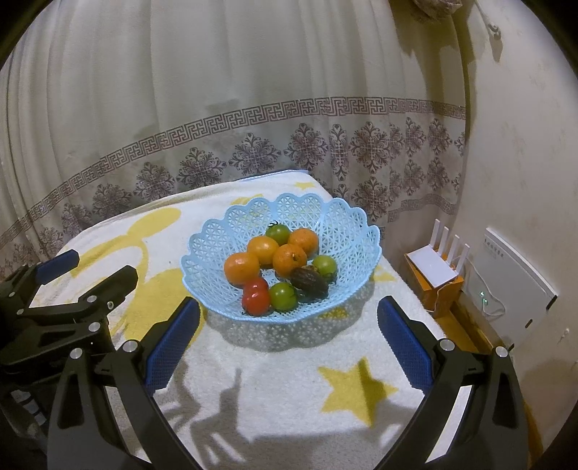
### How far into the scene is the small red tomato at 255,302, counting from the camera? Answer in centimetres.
About 19.4 cm

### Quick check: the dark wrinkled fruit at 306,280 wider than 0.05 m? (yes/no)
No

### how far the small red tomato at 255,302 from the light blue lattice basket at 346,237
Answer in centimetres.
About 14.1 cm

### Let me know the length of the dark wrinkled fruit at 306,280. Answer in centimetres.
About 4.1 cm

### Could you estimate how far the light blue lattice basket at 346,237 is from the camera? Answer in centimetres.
About 27.1 cm

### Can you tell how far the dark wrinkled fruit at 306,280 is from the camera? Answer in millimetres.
About 208 mm

